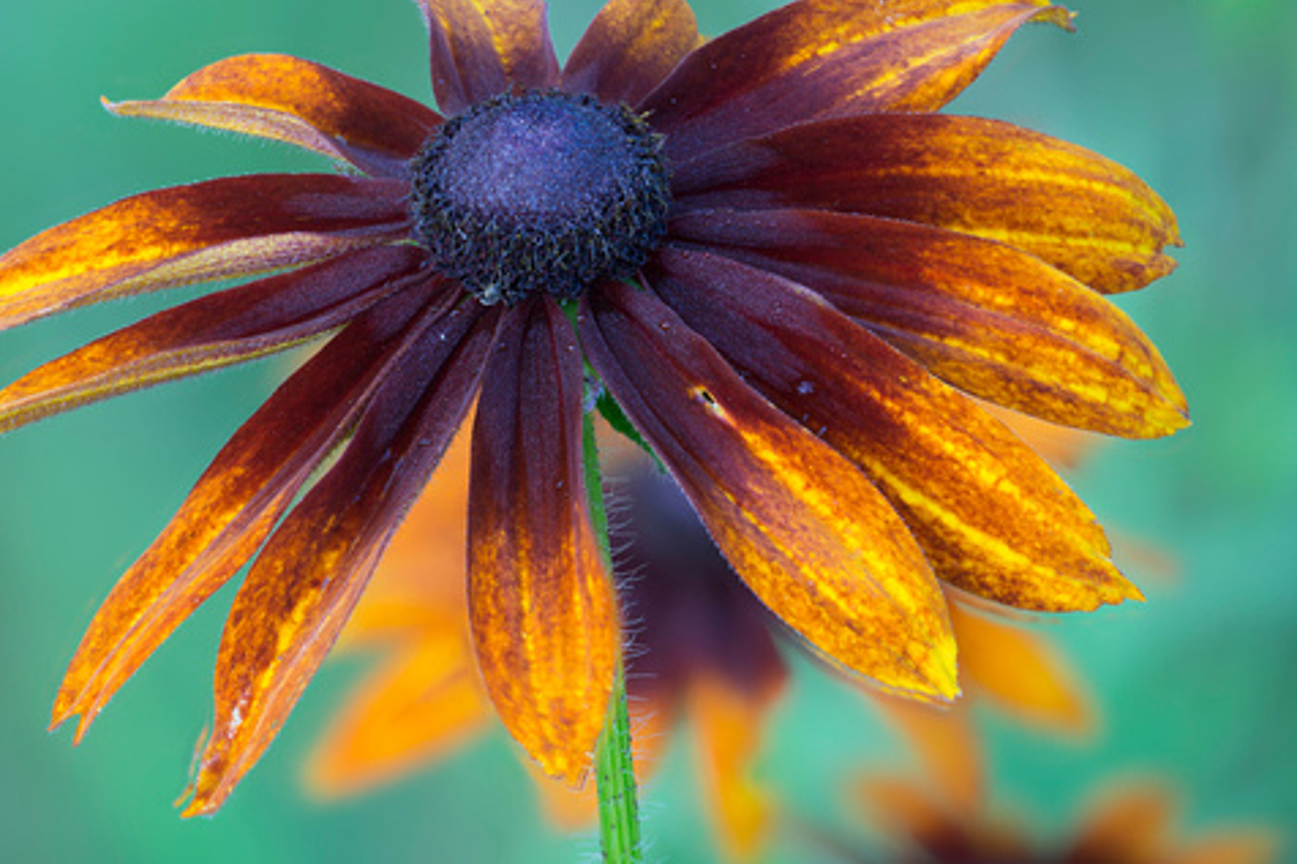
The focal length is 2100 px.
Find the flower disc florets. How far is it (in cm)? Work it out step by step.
Location: (540, 194)
Endpoints: (415, 211), (668, 181)
Apparent size = sqrt((668 - 415)**2 + (211 - 181)**2) = 255 px
Actual size ~ 1.8 cm
Depth = focal length * actual size / apparent size = 2100 * 1.8 / 255 = 14.8 cm
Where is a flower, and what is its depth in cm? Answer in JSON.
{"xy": [685, 303], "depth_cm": 14.8}
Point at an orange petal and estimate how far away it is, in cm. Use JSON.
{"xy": [159, 352], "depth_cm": 14.2}
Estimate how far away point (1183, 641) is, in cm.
19.0
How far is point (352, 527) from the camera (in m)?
0.137
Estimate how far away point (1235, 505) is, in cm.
19.5
